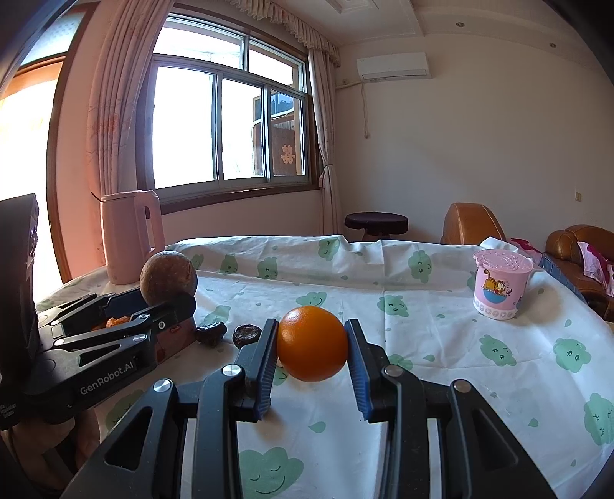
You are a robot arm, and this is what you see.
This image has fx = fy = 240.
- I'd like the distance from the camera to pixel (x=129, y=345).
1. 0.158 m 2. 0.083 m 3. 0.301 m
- 2
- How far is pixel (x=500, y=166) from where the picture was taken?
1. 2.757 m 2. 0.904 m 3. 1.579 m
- 3
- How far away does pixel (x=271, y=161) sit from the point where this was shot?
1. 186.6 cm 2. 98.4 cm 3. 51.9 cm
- 1
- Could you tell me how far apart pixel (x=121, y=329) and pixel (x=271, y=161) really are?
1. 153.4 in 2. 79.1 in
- 2
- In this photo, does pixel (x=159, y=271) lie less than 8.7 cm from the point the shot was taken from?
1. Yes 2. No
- 2
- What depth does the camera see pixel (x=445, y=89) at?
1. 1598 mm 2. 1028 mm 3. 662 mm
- 1
